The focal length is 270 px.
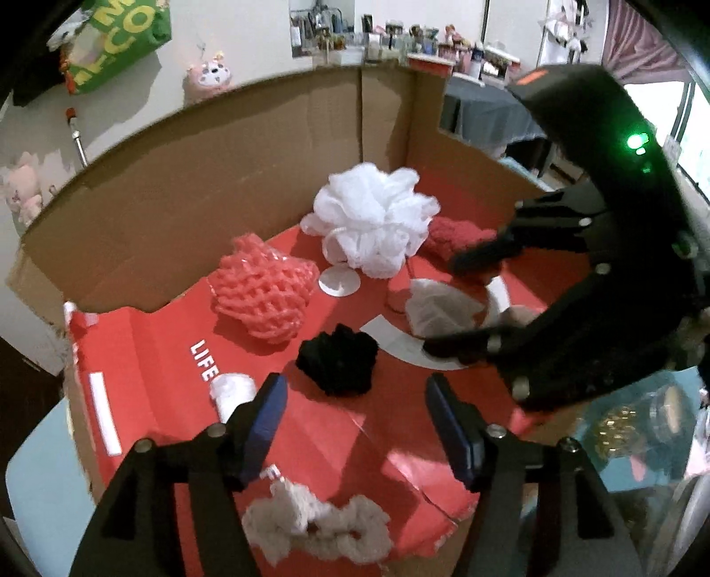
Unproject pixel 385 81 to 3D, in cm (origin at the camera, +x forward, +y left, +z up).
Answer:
(17.1, -2.6, 19.1)

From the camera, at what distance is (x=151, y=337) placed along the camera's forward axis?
0.17 meters

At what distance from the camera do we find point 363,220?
0.559 feet

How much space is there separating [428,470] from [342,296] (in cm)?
12.9

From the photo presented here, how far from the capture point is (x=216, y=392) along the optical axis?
132 mm

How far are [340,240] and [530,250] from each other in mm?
166

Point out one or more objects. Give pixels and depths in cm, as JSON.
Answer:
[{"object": "cream knit scrunchie", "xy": [311, 528], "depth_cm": 10.2}, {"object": "red box floor", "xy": [169, 426], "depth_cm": 12.8}]

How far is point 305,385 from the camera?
16.0 centimetres

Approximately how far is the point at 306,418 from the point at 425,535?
9.9cm

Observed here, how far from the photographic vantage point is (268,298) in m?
0.14

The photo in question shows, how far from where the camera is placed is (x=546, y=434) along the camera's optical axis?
12.1 cm

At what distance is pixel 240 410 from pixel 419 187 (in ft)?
0.86

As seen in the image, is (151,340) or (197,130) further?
(151,340)

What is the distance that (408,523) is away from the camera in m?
0.11

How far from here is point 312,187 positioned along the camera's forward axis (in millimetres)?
215

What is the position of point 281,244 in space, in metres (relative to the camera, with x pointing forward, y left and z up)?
(0.222, 0.063, 0.054)

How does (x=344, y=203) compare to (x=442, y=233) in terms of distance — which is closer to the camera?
(x=344, y=203)

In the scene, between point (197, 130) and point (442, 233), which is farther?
point (442, 233)
